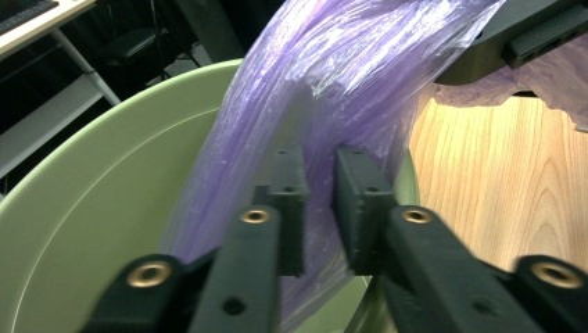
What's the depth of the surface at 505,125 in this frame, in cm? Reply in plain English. In this image, the depth of the surface at 505,125 is roughly 35.0cm.
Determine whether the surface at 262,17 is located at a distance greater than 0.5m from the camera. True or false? True
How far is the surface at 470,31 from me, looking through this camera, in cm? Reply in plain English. The surface at 470,31 is at a depth of 8.4cm.
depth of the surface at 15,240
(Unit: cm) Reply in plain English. Looking through the camera, the surface at 15,240 is about 16.3cm away.
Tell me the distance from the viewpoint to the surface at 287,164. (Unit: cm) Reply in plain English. The z-distance from the camera to the surface at 287,164 is 9.4cm.
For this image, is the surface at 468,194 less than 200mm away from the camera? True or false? False
